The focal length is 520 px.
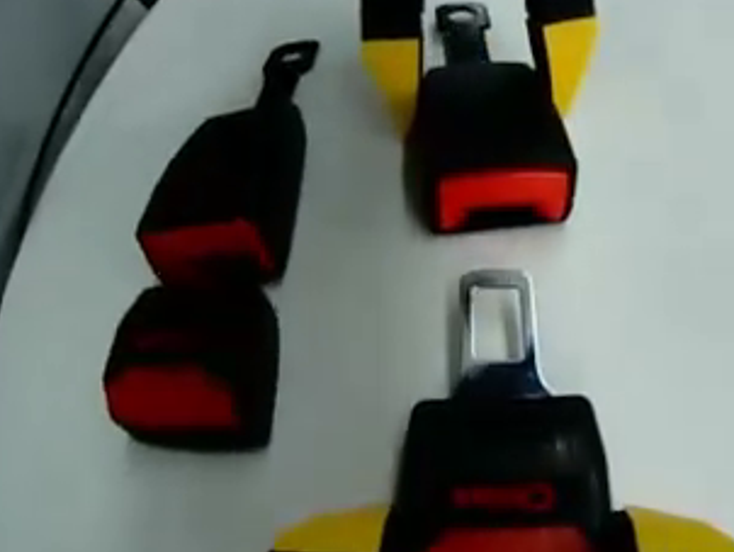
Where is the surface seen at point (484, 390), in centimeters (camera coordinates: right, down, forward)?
(3.1, 3.1, 13.4)

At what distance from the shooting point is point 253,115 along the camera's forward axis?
19.2 cm

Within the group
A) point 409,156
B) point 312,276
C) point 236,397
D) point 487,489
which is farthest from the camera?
point 409,156

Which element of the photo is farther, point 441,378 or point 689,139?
point 689,139

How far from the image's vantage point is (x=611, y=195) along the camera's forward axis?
17.3 cm

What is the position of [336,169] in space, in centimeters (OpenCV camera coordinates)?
(-1.3, -4.2, 20.4)

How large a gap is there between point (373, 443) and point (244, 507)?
0.043 metres

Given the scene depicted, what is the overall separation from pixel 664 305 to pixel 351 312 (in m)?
0.102

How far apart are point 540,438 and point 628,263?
8.0 cm

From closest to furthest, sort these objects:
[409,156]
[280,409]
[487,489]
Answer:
[487,489] → [280,409] → [409,156]

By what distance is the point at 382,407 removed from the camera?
0.482 feet

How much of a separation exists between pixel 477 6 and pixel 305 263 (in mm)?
180

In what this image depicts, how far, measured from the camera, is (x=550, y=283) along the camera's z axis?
0.519 feet

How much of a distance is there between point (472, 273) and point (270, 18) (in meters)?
0.232

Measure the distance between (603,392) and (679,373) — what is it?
2.6 cm

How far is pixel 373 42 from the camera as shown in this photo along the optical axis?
167mm

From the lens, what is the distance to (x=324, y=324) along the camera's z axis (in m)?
0.165

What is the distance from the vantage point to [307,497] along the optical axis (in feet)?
0.447

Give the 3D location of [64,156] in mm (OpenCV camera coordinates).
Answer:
(-180, -67, 257)

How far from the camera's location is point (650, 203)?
0.168m

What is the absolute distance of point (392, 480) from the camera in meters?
0.134

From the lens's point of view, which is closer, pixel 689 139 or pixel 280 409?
pixel 280 409

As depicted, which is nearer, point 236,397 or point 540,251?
point 236,397
